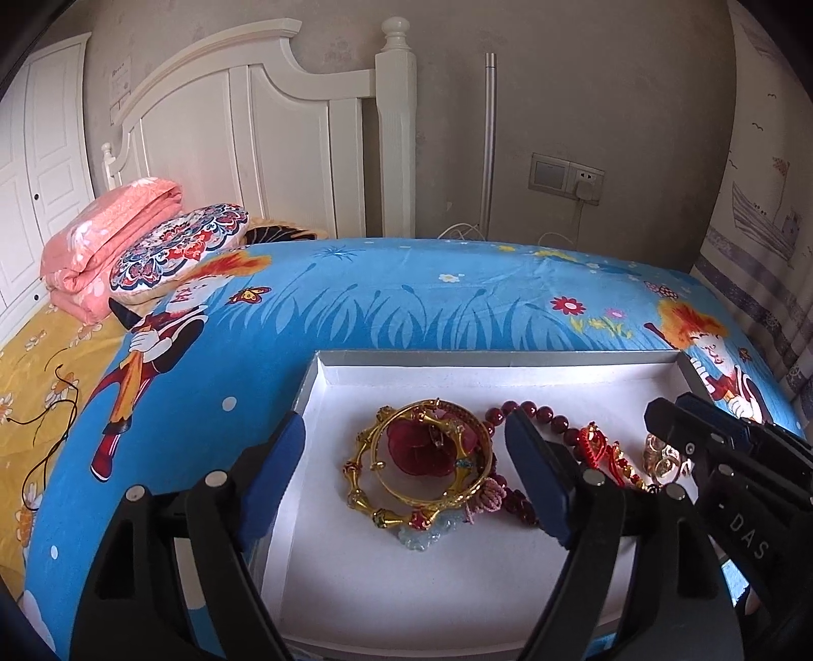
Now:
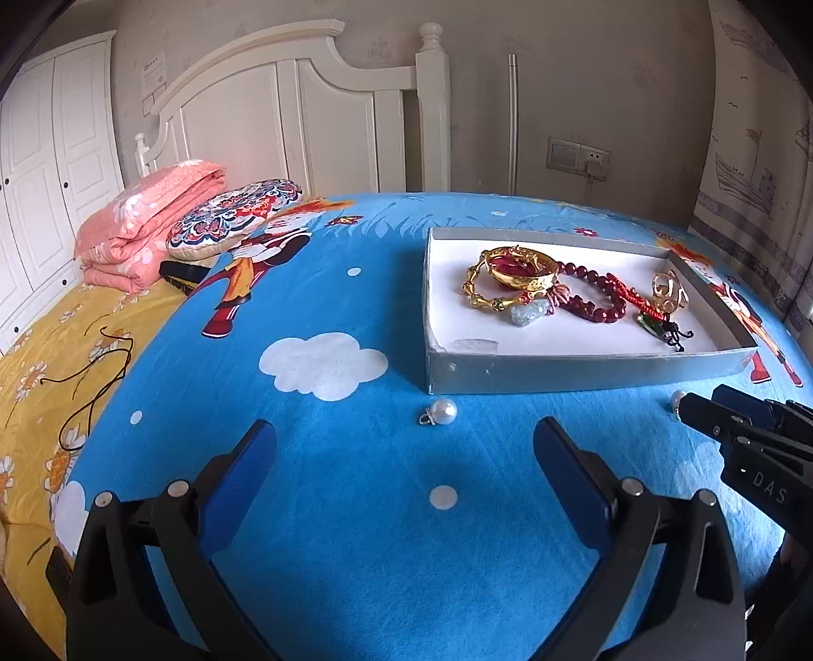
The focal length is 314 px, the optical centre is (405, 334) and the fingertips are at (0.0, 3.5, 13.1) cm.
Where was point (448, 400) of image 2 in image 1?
out of view
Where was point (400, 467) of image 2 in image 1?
out of view
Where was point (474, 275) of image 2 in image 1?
[364, 449]
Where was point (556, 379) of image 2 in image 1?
out of view
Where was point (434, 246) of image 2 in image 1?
[321, 383]
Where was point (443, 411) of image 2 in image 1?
out of view
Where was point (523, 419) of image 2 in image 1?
out of view
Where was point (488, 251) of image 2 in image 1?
[388, 409]
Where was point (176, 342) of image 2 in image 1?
[72, 473]
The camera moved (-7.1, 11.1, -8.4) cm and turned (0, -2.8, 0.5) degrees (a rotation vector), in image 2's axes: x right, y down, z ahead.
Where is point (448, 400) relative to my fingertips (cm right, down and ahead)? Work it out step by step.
Same point in image 1: out of view, so can't triangulate
Depth ≈ 16.0 cm
Right of the camera = (x - centre x) × depth / focal length = (448 - 405) × 16.0 / 314 = 2.2 cm
Down from the camera = (y - centre y) × depth / focal length = (400 - 334) × 16.0 / 314 = 3.4 cm
Offset = (right, down, depth) - fingertips = (2.2, 3.4, 16.0) - (0.0, 3.5, 13.1) = (2.2, -0.1, 2.9) cm
Would the fingertips close on that exact spot? no
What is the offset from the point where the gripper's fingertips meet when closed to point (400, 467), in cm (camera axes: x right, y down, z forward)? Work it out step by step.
Same point in image 1: out of view, so can't triangulate
Depth ≈ 14.3 cm
Right of the camera ≈ -0.3 cm
Down from the camera ≈ 6.4 cm
Offset = (right, down, depth) - fingertips = (-0.3, 6.4, 14.3) - (0.0, 3.5, 13.1) = (-0.3, 2.9, 1.2) cm
Would the fingertips close on that exact spot? no
